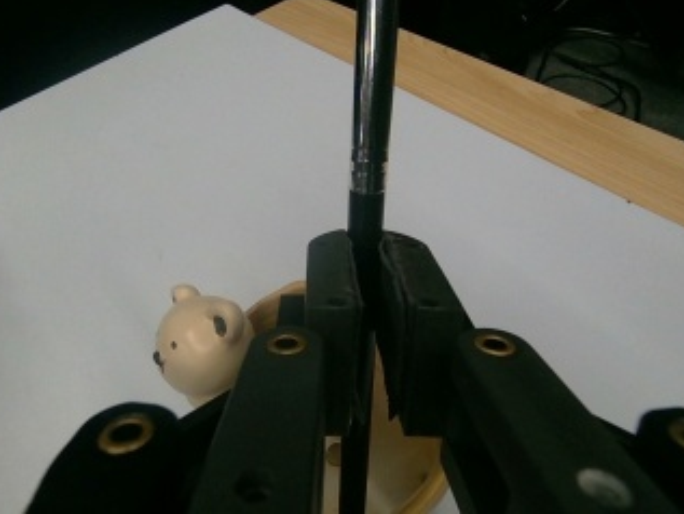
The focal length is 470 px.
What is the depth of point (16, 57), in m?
0.49
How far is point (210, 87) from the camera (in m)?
0.37
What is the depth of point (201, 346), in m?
0.12
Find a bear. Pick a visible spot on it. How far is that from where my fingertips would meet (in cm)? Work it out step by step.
Where the fingertips would meet: at (359, 281), depth ≈ 11.2 cm
Bear: at (203, 335), depth ≈ 11.5 cm
Forward = object depth − fingertip depth = 11.5 − 11.2 = 0.3 cm
Right of the fingertips ≈ -3.8 cm
Down from the fingertips ≈ 1.3 cm
Total distance = √(forward² + right² + down²) = √(0.3² + (-3.8)² + 1.3²) = 4.0 cm
